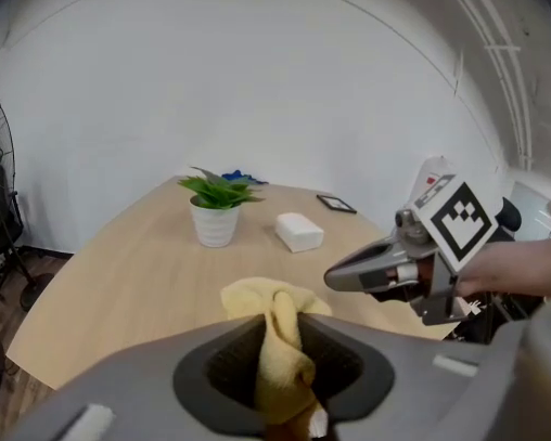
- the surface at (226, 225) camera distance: 0.323 m
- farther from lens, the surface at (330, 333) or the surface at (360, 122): the surface at (360, 122)
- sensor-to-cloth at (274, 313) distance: 0.100 m
